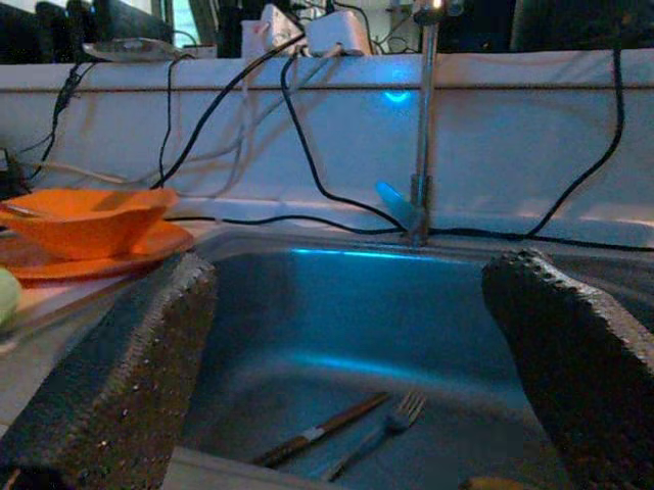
The camera sees pixel (x=9, y=312) at a depth of 11.8 in.
From where the picture was taken, pixel (x=109, y=66) is about 24.6 in away.
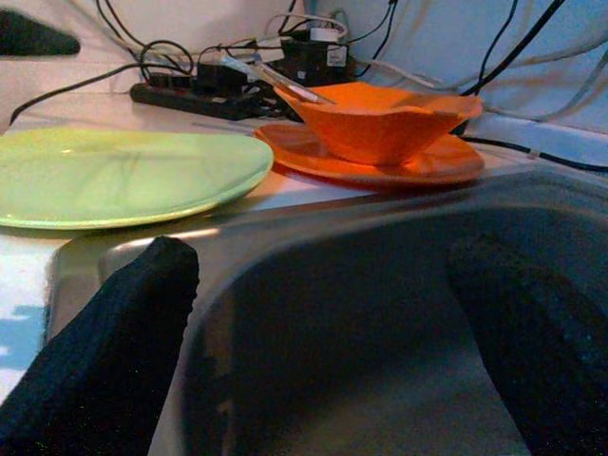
The camera sees pixel (x=585, y=354) at a depth of 2.3 in.
From where the picture was taken, pixel (x=123, y=340) is about 2.5 in away.
